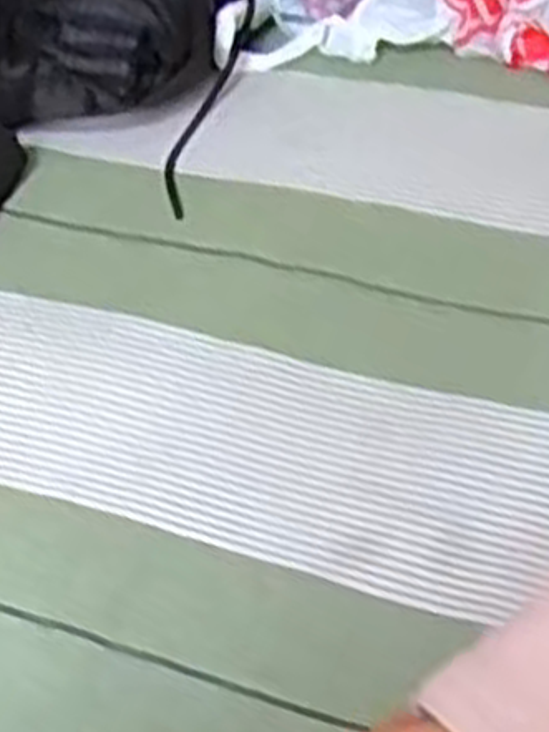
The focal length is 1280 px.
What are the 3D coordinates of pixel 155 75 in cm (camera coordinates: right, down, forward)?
(-6.5, -15.9, 71.7)

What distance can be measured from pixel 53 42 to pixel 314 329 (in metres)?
0.230

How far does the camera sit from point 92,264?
0.670 m

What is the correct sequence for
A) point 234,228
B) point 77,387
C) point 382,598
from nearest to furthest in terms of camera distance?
point 382,598 < point 77,387 < point 234,228

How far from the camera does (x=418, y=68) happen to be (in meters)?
0.763

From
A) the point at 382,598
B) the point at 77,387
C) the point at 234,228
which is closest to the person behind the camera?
the point at 382,598

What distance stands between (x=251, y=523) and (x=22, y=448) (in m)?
0.114

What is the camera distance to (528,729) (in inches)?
11.00

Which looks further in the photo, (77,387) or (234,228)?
(234,228)

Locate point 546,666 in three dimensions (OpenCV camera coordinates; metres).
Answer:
(0.062, 0.069, 0.288)

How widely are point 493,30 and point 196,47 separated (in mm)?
170

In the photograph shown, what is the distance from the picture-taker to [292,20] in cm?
79.8

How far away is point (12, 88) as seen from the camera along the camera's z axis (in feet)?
2.404

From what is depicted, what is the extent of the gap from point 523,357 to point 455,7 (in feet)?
0.799

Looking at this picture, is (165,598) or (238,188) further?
(238,188)

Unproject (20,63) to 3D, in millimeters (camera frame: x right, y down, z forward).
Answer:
(-141, -167, 730)

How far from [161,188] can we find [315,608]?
282mm

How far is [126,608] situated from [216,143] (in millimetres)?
299

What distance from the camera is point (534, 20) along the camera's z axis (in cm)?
73.2

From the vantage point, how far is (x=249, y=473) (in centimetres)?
56.3

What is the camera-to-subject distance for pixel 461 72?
29.85 inches

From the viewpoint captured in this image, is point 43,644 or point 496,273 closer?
point 43,644

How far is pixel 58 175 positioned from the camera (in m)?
0.711
